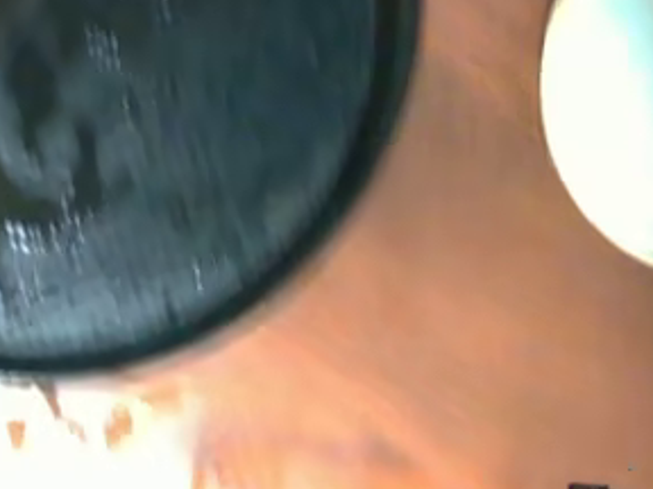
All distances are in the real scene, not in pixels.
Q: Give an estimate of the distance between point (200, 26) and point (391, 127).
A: 10.4 cm
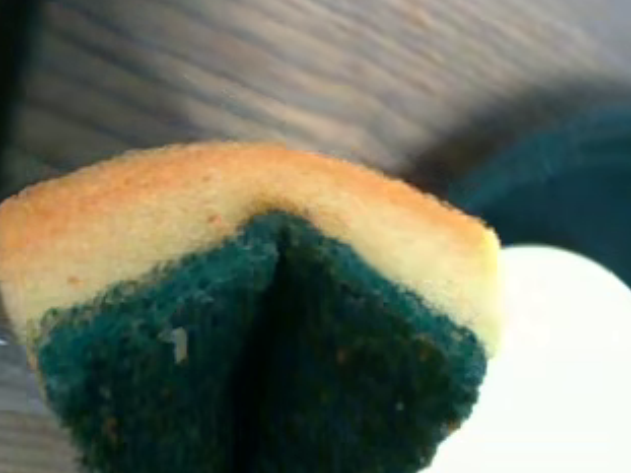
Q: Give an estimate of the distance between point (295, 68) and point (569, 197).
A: 12.7 cm
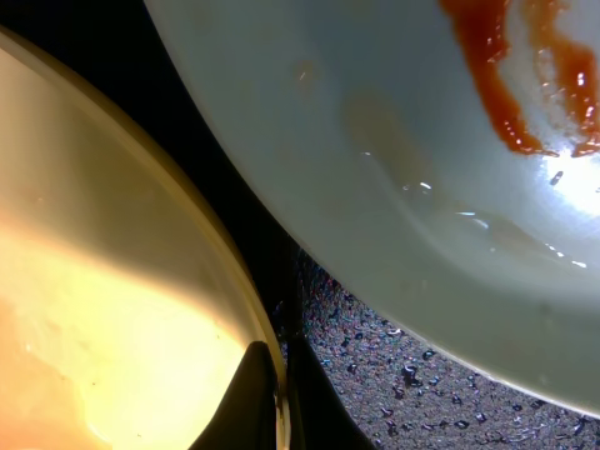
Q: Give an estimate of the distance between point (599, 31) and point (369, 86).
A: 3.4 cm
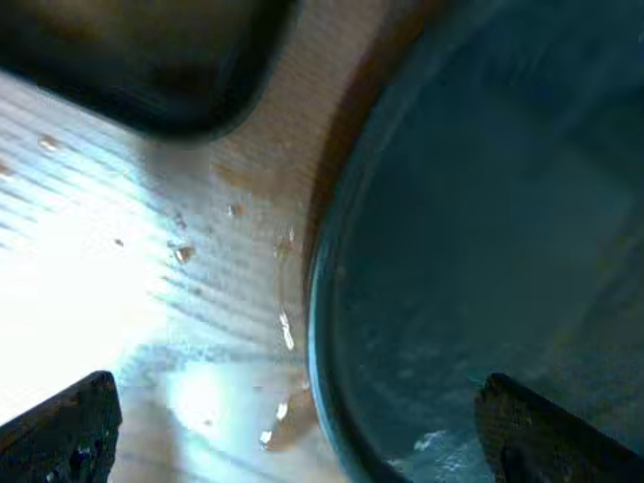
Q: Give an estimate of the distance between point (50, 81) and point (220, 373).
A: 13.4 cm
